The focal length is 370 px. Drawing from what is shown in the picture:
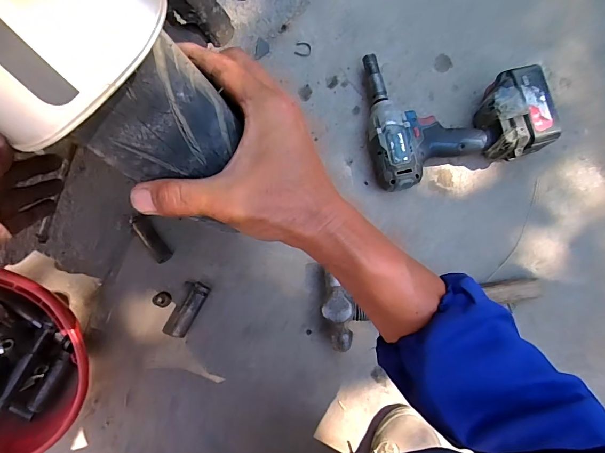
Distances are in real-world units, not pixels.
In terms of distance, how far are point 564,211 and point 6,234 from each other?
68.7 cm

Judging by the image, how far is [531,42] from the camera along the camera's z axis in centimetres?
56.8

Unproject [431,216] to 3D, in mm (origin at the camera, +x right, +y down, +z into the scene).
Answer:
(191, -15, 549)

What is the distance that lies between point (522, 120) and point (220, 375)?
534mm

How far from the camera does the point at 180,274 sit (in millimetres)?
555

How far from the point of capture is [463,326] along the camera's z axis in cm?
24.4

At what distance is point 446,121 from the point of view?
56.6cm

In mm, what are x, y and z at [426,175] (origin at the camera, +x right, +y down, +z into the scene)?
(185, -76, 557)

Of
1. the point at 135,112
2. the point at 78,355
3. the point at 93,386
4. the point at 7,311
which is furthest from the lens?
the point at 93,386

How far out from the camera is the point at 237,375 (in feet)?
1.736

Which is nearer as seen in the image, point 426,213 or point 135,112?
point 135,112

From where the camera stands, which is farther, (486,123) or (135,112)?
(486,123)

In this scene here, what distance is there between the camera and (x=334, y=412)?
521mm

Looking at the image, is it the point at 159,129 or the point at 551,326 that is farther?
the point at 551,326

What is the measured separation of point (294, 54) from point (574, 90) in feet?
1.384

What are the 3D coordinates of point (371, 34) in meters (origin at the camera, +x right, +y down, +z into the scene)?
(0.108, -0.299, 0.581)

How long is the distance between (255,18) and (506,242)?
0.509 metres

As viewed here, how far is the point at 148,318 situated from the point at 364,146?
40.7 cm

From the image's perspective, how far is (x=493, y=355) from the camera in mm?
251

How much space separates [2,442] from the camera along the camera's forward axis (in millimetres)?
438

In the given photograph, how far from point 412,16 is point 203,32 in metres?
0.410

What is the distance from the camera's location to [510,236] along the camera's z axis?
53.7cm

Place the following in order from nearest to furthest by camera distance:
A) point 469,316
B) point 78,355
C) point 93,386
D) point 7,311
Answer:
point 469,316 → point 78,355 → point 7,311 → point 93,386
